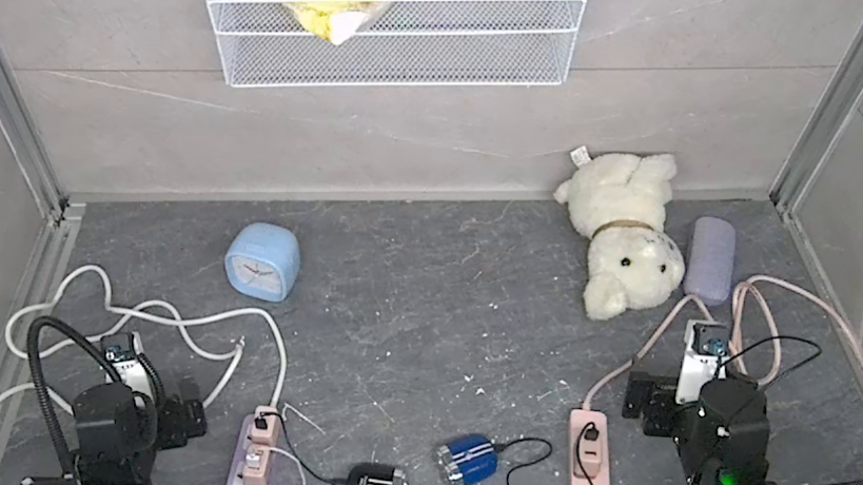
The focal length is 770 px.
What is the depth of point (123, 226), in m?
1.20
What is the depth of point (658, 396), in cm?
84.3
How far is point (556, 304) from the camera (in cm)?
110.3
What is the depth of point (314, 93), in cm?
111.1
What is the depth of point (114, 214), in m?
1.22
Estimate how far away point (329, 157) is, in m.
1.22
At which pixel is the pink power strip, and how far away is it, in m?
(588, 449), 0.876 m
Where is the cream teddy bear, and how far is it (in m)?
(619, 198), 1.110 m
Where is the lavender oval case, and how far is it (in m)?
(711, 243), 1.140 m
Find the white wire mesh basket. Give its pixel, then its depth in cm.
(449, 18), 90.8 cm
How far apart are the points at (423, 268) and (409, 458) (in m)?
0.30
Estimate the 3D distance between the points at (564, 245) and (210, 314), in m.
0.54
